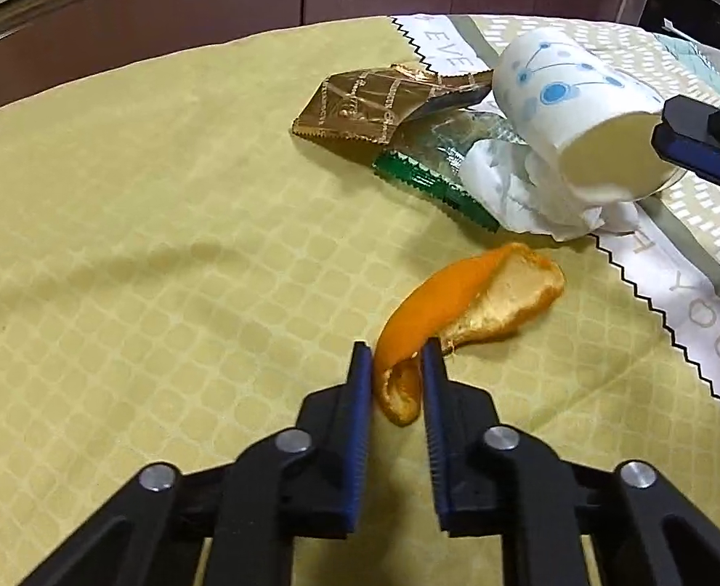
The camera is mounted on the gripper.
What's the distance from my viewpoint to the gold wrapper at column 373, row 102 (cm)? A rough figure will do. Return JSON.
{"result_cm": 19}

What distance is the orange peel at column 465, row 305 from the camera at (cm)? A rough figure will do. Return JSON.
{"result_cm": 14}

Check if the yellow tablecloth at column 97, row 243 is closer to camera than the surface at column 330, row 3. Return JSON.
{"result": true}

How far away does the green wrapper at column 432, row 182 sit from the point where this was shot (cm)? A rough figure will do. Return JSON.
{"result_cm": 18}

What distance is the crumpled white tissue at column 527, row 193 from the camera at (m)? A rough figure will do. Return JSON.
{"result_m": 0.16}

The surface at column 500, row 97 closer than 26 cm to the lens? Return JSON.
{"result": true}

